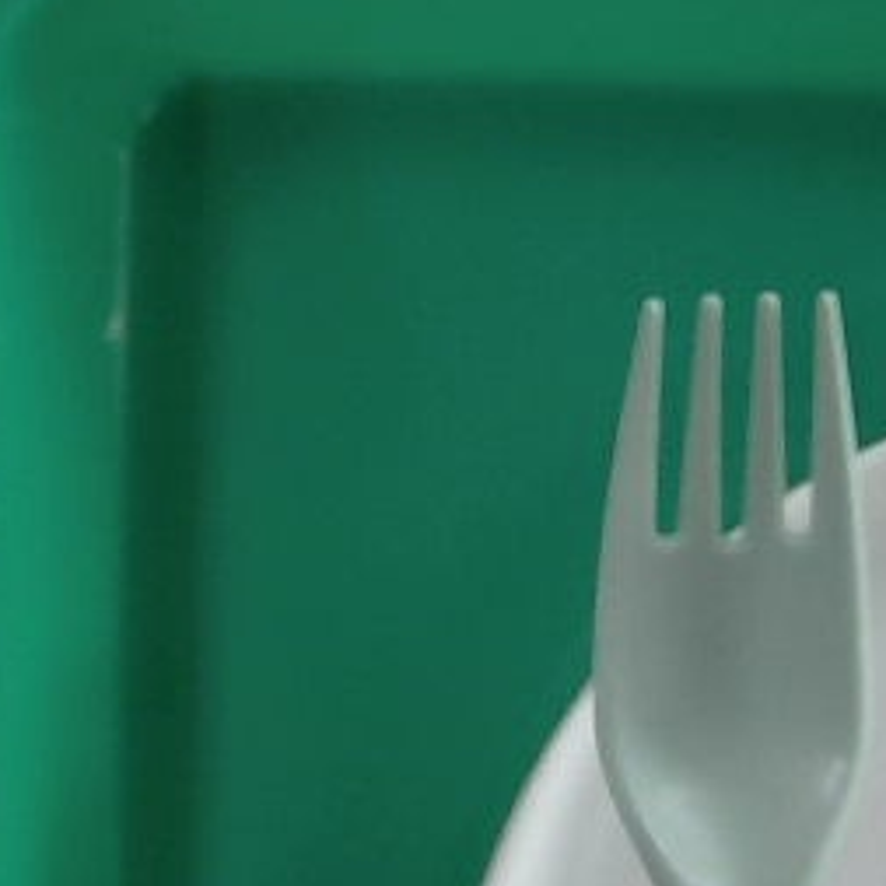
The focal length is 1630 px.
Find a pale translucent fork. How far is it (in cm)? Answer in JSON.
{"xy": [730, 632], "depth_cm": 15.2}
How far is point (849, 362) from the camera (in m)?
0.226
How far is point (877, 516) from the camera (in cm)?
21.0
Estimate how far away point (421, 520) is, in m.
0.221
